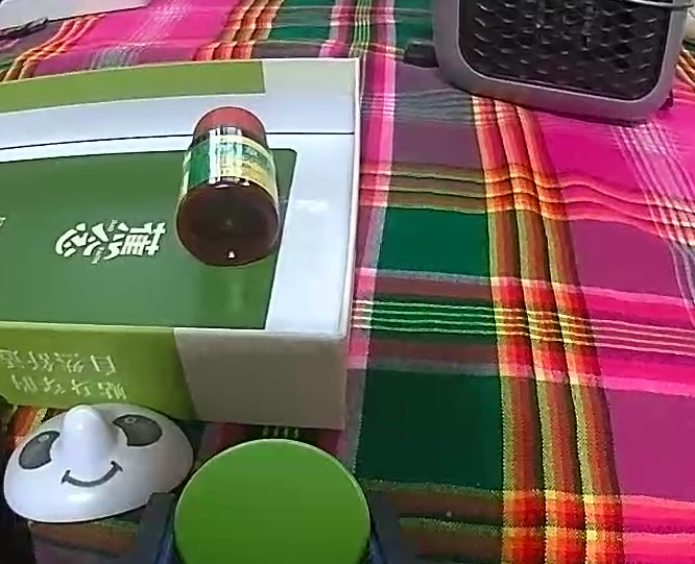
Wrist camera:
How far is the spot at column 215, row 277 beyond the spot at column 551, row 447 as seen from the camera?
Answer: 0.044 m
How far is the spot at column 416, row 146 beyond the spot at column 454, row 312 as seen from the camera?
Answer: 0.070 m
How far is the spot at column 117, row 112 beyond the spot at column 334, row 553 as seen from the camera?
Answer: 0.157 m
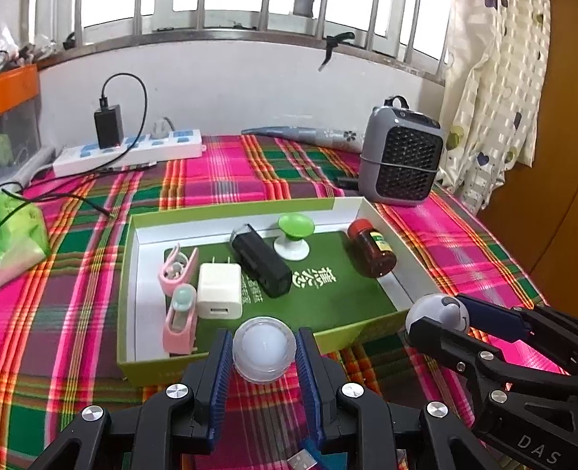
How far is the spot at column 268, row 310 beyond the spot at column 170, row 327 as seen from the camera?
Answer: 0.049 m
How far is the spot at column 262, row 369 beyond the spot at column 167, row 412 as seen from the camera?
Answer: 0.046 m
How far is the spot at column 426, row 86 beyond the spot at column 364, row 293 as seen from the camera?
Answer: 0.459 m
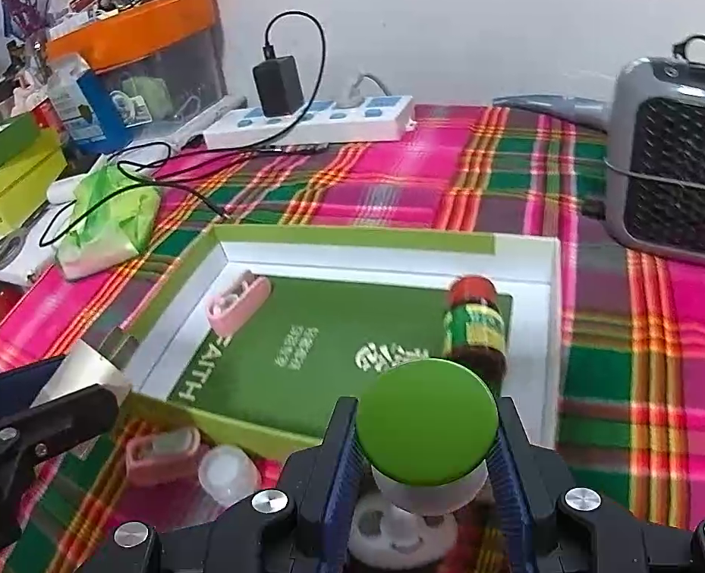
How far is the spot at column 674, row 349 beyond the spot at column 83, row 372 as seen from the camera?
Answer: 0.050 m
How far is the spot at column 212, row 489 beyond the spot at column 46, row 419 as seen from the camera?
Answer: 0.067 m
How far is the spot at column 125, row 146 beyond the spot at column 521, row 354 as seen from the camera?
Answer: 0.449 m
